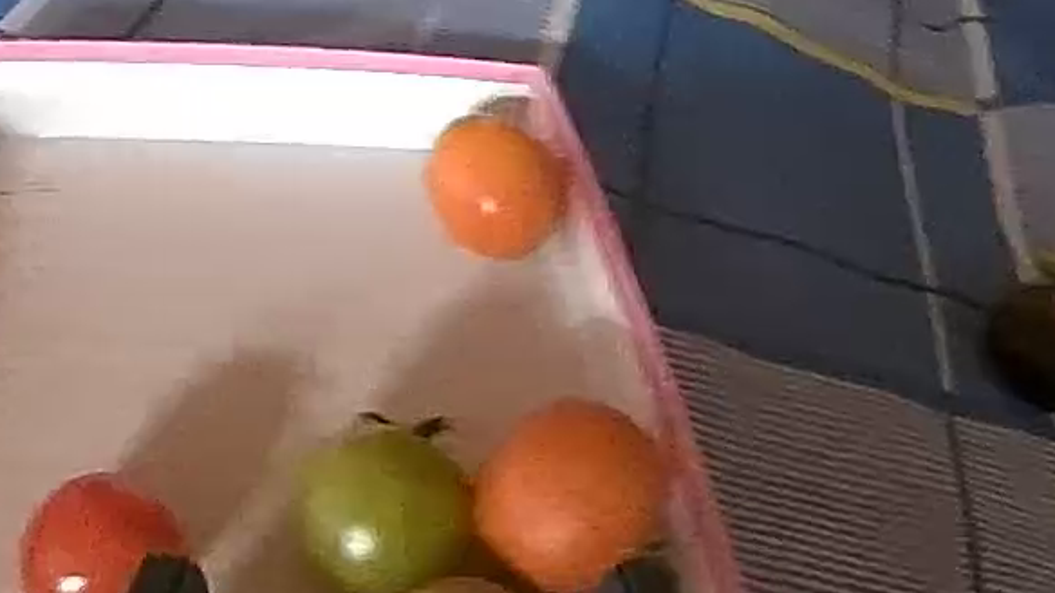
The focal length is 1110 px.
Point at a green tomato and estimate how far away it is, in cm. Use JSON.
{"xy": [382, 512], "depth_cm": 19.4}
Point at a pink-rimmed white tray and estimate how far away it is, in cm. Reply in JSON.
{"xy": [224, 80], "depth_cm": 29.0}
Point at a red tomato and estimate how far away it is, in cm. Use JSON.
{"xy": [93, 545], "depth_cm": 18.5}
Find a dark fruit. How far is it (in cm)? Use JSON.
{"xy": [1046, 344], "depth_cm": 27.2}
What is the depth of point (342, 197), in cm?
29.0
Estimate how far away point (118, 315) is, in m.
0.254
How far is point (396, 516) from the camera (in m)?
0.194
